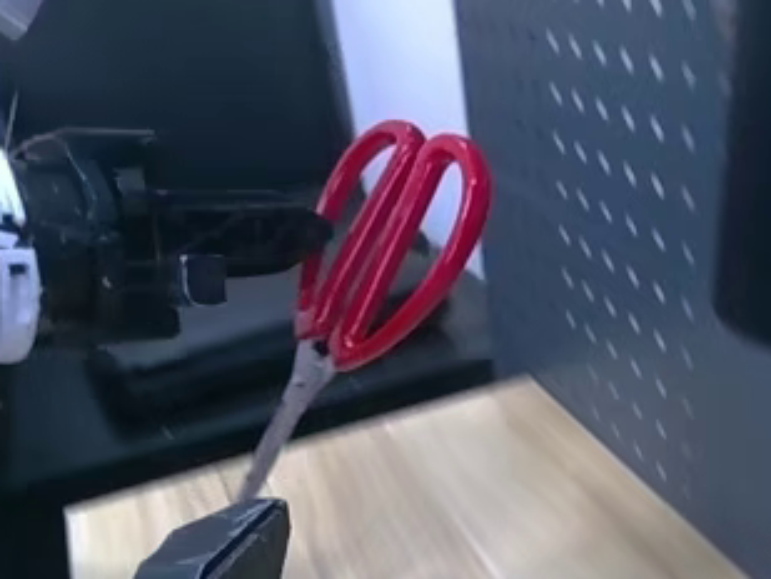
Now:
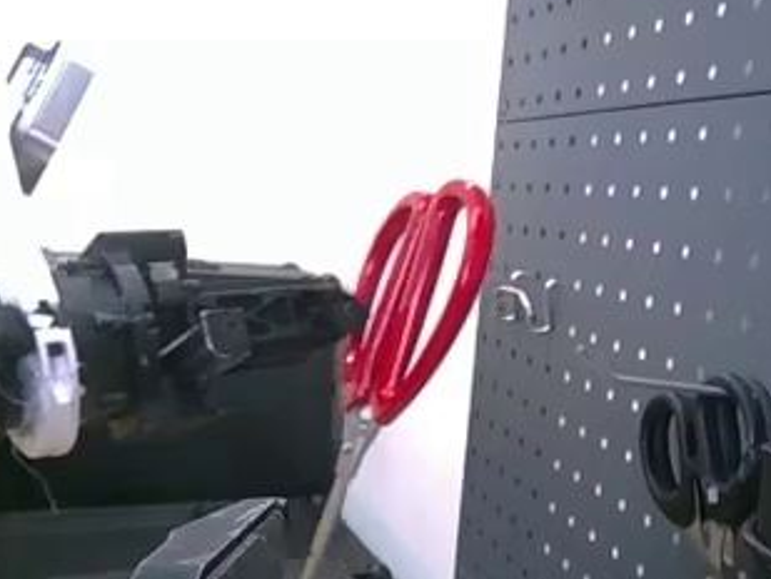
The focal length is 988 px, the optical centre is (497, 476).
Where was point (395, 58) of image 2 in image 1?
out of view
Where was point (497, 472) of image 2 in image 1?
[489, 31]
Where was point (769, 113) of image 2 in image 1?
out of view
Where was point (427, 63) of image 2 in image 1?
out of view
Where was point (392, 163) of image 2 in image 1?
out of view
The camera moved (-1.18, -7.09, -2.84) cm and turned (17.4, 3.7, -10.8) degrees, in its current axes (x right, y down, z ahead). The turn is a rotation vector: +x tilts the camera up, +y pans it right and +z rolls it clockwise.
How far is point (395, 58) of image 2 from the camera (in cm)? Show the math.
Match in image 1: out of view, so can't triangulate
Estimated depth ~ 118.4 cm
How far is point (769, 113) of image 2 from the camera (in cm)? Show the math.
Match in image 1: out of view, so can't triangulate
Estimated depth ~ 37.3 cm
